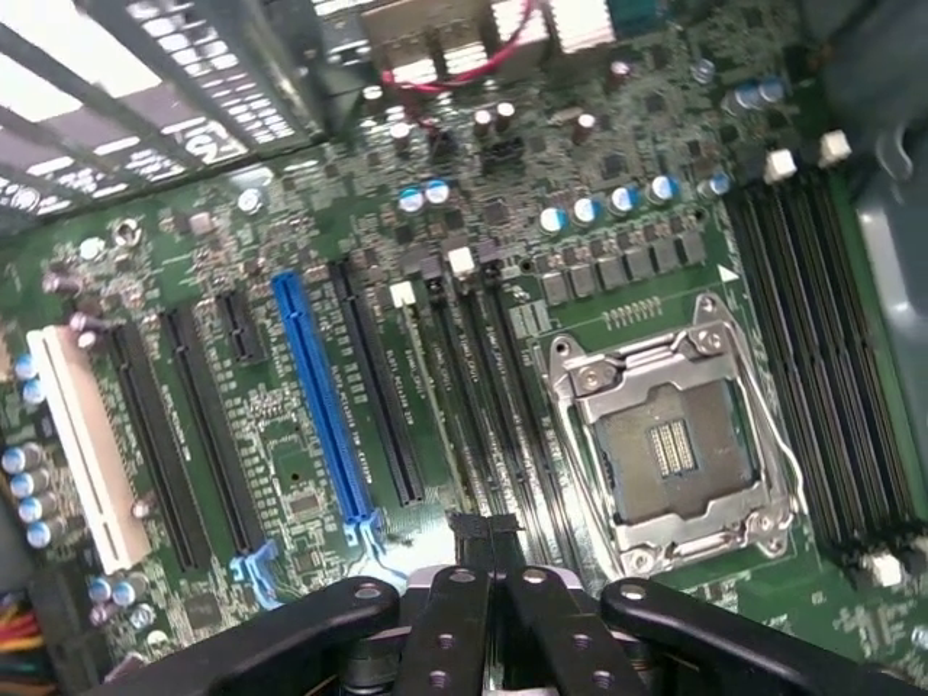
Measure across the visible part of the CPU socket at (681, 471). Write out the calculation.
Real size ≈ 8.3 cm
Opposite edges: (644, 341), (706, 557)
Size in pixels = √((706 − 644)² + (557 − 341)²) = 225 px
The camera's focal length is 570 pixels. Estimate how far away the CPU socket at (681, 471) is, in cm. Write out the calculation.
Depth = focal length × real size ÷ size in pixels = 570 × 8.3 ÷ 225 = 21.0 cm
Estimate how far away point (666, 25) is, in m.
0.206
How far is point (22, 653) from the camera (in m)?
0.180
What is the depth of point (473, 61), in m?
0.189
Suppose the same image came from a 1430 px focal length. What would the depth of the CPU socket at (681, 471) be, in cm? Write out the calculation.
Depth = focal length × real size ÷ size in pixels = 1430 × 8.3 ÷ 225 = 52.8 cm
